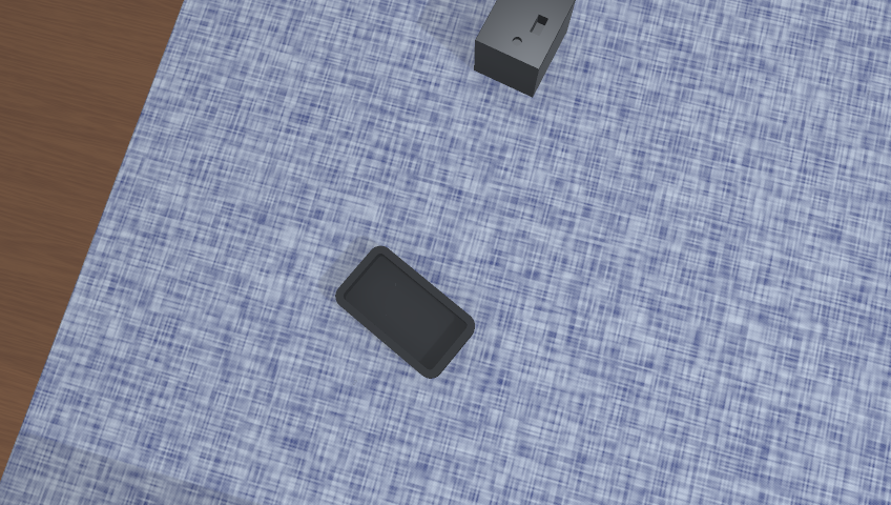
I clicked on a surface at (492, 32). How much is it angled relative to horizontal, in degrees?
0 deg
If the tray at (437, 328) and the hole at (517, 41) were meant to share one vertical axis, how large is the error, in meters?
0.24 m
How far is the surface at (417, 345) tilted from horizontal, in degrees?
0 deg
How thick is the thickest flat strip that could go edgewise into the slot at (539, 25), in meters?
0.01 m
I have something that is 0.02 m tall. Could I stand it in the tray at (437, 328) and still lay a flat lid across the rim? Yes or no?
no
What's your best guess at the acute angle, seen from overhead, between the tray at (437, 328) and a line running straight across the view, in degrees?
40 deg
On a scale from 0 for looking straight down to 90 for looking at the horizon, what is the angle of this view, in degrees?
11 deg
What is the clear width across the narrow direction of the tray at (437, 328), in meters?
0.05 m
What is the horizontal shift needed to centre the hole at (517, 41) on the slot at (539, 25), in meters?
0.02 m
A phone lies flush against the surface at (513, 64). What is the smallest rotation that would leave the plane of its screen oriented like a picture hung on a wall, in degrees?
1 deg
